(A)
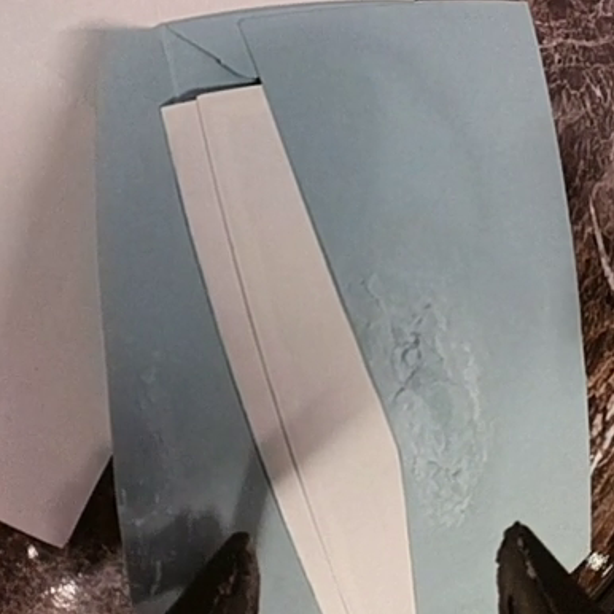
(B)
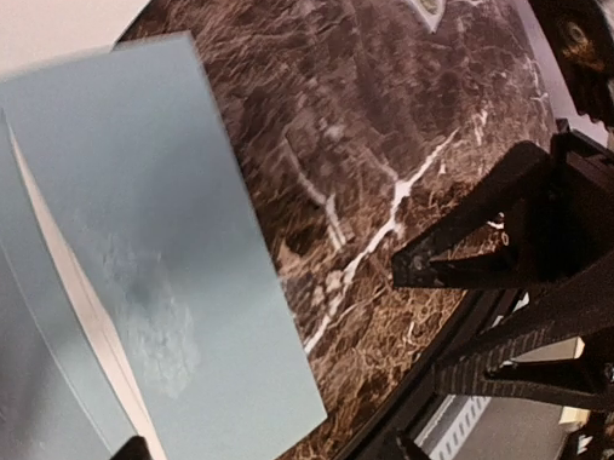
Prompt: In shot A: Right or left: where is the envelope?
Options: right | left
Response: right

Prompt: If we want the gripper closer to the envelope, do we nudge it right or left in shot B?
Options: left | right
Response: left

